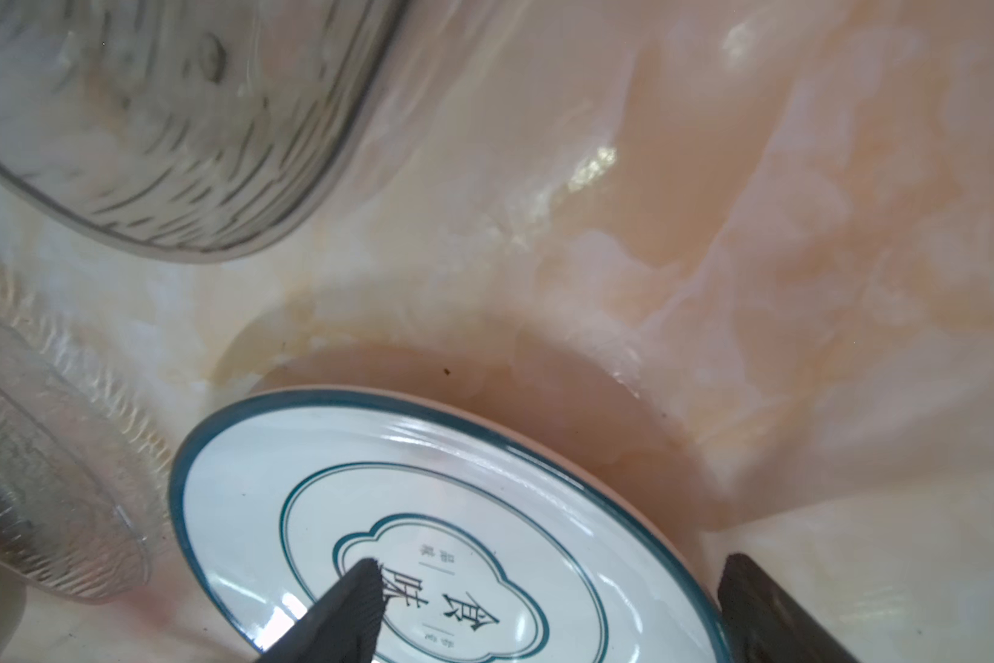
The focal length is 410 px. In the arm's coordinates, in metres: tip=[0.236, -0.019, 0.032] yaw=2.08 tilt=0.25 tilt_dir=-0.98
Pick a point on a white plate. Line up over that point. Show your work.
White plate: at (553, 619)
Where the gripper would land: (557, 529)
Gap right in the picture: about -0.001 m
Gap up in the picture: about -0.041 m
Picture right, in the arm's axes = (cos(yaw), sin(yaw)) = (cos(2.08), sin(2.08)) = (-0.487, 0.873)
Picture up, in the arm's axes = (-sin(yaw), cos(yaw)) = (-0.873, -0.487)
Move = gap right * picture right + gap up * picture up = -0.001 * (-0.487, 0.873) + (-0.041) * (-0.873, -0.487) = (0.036, 0.019) m
Goal = tip + move = (0.236, -0.019) + (0.036, 0.019) = (0.272, 0.000) m
Distance to move = sqrt(0.036^2 + 0.019^2) = 0.041 m
Lined up before moving (within 0.02 m)? 0.041 >= 0.02, so no
